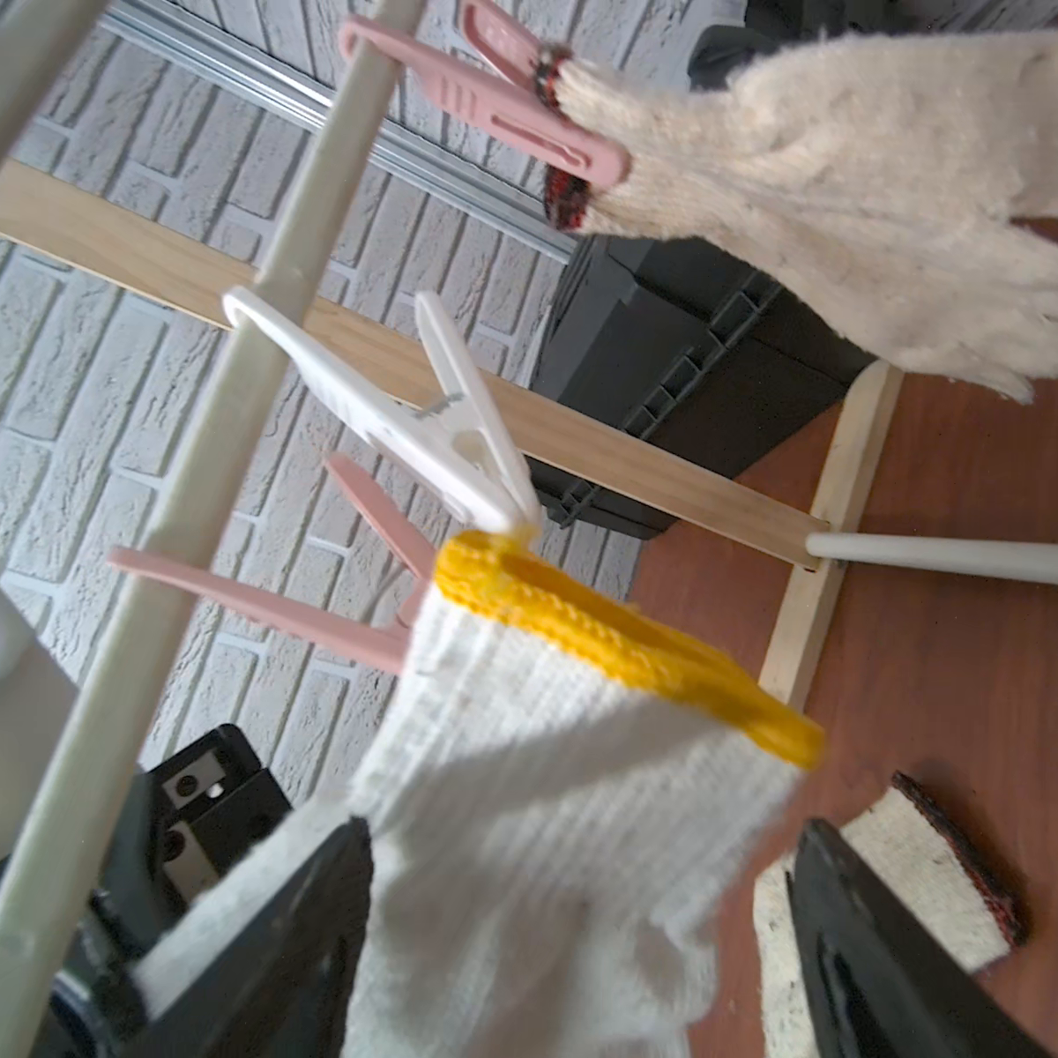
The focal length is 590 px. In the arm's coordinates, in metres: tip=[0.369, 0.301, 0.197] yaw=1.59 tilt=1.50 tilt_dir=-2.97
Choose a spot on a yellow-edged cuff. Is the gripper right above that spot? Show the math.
Yellow-edged cuff: at (572, 733)
Where the gripper would land: (586, 857)
Gap right in the picture ≈ 0.017 m (measured parallel to the ground, though from here the point appears left of the landing spot)
Gap up in the picture ≈ 0.008 m
Picture right, in the arm's axes = (cos(yaw), sin(yaw)) = (cos(1.59), sin(1.59)) = (-0.019, 1.000)
Picture up, in the arm's axes = (-sin(yaw), cos(yaw)) = (-1.000, -0.019)
Move = gap right · picture right + gap up · picture up = 0.017 · (-0.019, 1.000) + 0.008 · (-1.000, -0.019) = (-0.008, 0.017) m
Goal = tip + move = (0.369, 0.301) + (-0.008, 0.017) = (0.361, 0.318) m
Distance to move = √((-0.008)² + 0.017²) = 0.019 m
Lined up (within 0.02 m)? 0.019 < 0.02, so yes
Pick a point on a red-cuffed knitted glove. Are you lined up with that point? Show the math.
Red-cuffed knitted glove: at (866, 184)
Where the gripper would land: (586, 857)
Gap right in the picture ≈ 0.095 m
Gap up in the picture ≈ 0.099 m
Picture right, in the arm's axes = (cos(yaw), sin(yaw)) = (cos(1.59), sin(1.59)) = (-0.019, 1.000)
Picture up, in the arm's axes = (-sin(yaw), cos(yaw)) = (-1.000, -0.019)
Move = gap right · picture right + gap up · picture up = 0.095 · (-0.019, 1.000) + 0.099 · (-1.000, -0.019) = (-0.101, 0.093) m
Goal = tip + move = (0.369, 0.301) + (-0.101, 0.093) = (0.268, 0.394) m
Distance to move = √((-0.101)² + 0.093²) = 0.137 m
Lined up (within 0.02 m)? 0.137 ≥ 0.02, so no
